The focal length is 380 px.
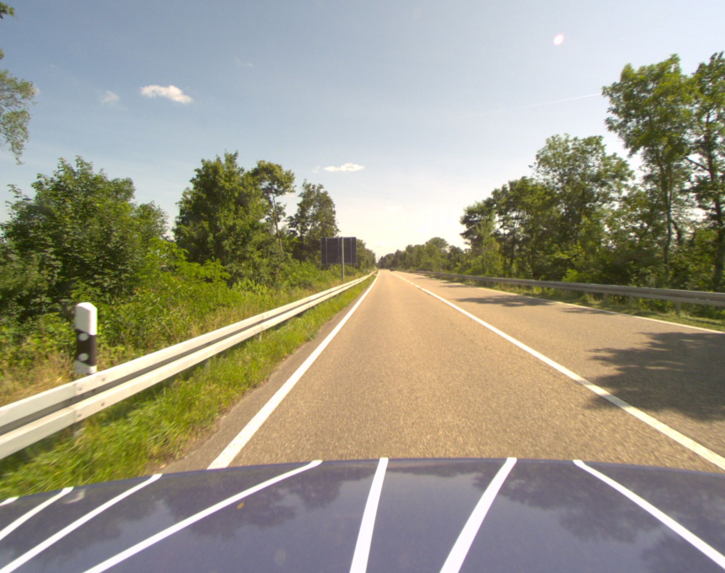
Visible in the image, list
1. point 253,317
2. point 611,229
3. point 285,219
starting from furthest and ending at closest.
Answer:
point 285,219
point 611,229
point 253,317

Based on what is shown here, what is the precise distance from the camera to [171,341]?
26.0 ft

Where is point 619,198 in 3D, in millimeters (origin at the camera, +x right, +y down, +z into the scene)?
(19355, -6574, 26957)

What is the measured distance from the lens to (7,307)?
30.8 feet

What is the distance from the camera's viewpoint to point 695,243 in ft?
73.2

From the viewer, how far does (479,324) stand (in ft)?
34.5

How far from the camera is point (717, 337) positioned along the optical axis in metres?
7.71

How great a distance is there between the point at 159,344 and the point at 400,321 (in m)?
6.40

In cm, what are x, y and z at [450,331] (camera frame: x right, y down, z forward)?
(227, 115, 954)

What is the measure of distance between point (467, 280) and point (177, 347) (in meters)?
31.3

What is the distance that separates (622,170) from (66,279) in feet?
103

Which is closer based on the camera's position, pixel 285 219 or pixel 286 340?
pixel 286 340

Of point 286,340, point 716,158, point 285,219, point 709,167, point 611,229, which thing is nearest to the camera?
point 286,340

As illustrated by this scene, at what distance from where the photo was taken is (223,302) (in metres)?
11.5

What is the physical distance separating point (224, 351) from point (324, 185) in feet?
136

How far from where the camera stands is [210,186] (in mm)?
22522

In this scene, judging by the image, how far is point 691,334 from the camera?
8.14 meters

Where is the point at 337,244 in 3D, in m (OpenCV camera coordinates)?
(-2.19, -3.91, 35.44)

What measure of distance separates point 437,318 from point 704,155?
1745 cm

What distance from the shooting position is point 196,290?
11284mm

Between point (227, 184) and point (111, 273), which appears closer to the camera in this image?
point (111, 273)

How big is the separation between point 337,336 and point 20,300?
8.28m

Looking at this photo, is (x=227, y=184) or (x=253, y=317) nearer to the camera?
(x=253, y=317)
